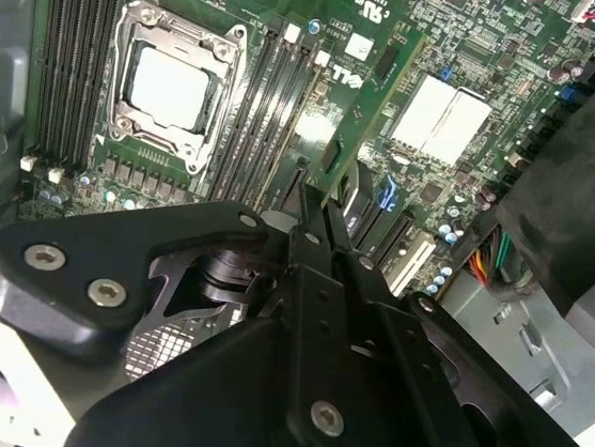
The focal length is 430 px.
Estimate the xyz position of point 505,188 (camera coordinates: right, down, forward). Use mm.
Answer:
(137, -23, 283)

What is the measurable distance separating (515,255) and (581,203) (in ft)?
0.212

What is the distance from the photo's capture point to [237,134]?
0.907 feet

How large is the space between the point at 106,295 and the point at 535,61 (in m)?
0.263

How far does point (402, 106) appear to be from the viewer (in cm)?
26.3

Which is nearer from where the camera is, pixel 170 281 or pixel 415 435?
pixel 415 435

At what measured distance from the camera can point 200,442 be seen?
0.059 metres

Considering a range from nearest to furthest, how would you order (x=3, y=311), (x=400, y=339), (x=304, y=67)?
(x=3, y=311), (x=400, y=339), (x=304, y=67)

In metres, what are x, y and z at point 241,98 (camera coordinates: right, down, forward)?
(-0.035, -0.078, 0.266)

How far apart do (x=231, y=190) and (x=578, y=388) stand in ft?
0.743

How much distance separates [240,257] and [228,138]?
0.593 feet

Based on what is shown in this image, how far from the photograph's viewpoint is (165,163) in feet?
0.963

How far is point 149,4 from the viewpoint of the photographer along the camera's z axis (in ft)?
0.790

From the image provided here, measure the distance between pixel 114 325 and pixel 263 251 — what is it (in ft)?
0.187

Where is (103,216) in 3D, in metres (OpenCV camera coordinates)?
(-0.042, -0.002, 0.089)

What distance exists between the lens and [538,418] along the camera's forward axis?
0.308 ft

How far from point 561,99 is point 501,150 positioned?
41mm

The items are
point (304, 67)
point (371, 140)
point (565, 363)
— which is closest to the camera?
point (565, 363)

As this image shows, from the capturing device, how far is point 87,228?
84mm

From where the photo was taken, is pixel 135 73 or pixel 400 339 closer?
pixel 400 339

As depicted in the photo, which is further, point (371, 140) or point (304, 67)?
point (371, 140)

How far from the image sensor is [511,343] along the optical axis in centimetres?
24.3

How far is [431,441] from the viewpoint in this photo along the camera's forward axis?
6.9cm
